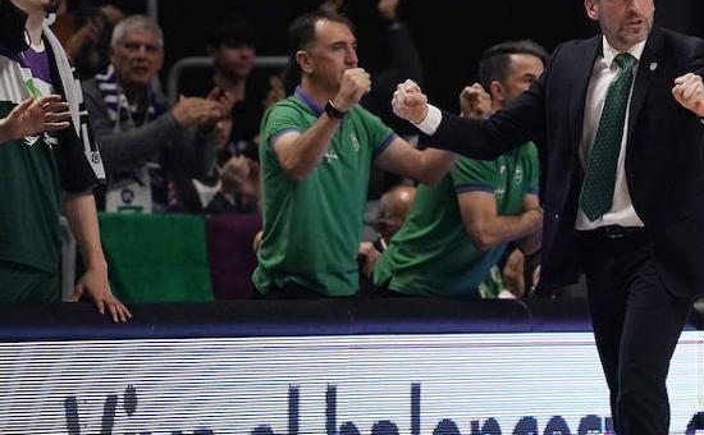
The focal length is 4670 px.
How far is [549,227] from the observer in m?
14.5

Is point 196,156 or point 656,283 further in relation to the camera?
point 196,156

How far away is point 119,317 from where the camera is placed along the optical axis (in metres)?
14.3

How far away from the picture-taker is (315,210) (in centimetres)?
1595

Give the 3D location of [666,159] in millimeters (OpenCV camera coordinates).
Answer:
(962, -178, 14293)

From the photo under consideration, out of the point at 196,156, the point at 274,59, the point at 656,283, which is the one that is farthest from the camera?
the point at 274,59

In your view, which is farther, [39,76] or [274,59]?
[274,59]

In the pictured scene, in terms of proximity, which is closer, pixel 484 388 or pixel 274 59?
pixel 484 388

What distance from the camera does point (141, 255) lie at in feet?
60.0

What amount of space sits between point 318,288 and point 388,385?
27.4 inches

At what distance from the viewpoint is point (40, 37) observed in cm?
1462

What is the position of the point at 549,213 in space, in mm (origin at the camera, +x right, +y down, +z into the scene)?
(616, -14, 14544)

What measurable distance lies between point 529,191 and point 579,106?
102 inches

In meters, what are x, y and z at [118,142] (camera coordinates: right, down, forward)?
(-0.92, -0.29, 18.39)

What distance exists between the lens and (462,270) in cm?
1676

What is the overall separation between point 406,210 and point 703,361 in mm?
3157

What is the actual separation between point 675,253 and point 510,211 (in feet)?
9.90

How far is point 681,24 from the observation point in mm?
26574

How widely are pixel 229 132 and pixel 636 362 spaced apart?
26.0ft

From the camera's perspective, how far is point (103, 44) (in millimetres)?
20161

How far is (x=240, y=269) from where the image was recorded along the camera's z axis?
18939 mm

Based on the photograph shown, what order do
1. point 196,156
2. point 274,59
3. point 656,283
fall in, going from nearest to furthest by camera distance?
point 656,283, point 196,156, point 274,59

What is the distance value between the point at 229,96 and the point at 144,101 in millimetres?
602
